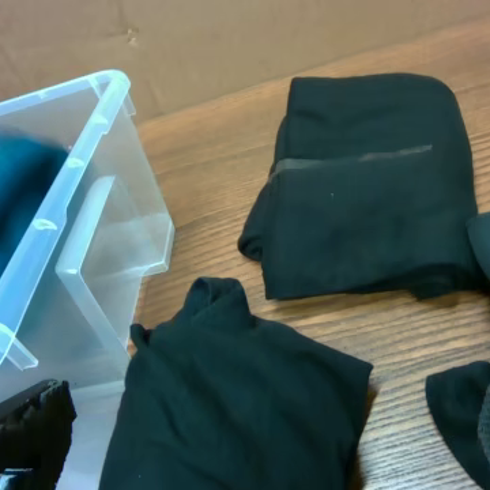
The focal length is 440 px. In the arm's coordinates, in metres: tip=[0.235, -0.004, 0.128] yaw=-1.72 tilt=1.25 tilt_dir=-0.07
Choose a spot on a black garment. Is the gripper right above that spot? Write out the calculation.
Black garment: at (233, 395)
Where the gripper would land: below the image
Offset right in the image: about -0.046 m
Offset up in the image: about 0.058 m
Image right, in the arm's axes = (cos(yaw), sin(yaw)) = (cos(-1.72), sin(-1.72)) = (-0.149, -0.989)
Image up, in the arm's axes = (-sin(yaw), cos(yaw)) = (0.989, -0.149)
Move = offset right * image right + offset up * image up = -0.046 * (-0.149, -0.989) + 0.058 * (0.989, -0.149) = (0.064, 0.037) m
Target = tip + move = (0.235, -0.004) + (0.064, 0.037) = (0.299, 0.033) m
Distance to move = sqrt(0.064^2 + 0.037^2) = 0.074 m
Lined up (within 0.02 m)? 0.074 >= 0.02, so no
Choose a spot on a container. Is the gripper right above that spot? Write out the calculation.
Container: at (49, 252)
Where the gripper would land: below the image
Offset right in the image: about -0.106 m
Offset up in the image: about 0.090 m
Image right, in the arm's axes = (cos(yaw), sin(yaw)) = (cos(-1.72), sin(-1.72)) = (-0.149, -0.989)
Image up, in the arm's axes = (-sin(yaw), cos(yaw)) = (0.989, -0.149)
Move = offset right * image right + offset up * image up = -0.106 * (-0.149, -0.989) + 0.090 * (0.989, -0.149) = (0.105, 0.091) m
Target = tip + move = (0.235, -0.004) + (0.105, 0.091) = (0.340, 0.087) m
Distance to move = sqrt(0.105^2 + 0.091^2) = 0.139 m
Lined up (within 0.02 m)? 0.139 >= 0.02, so no
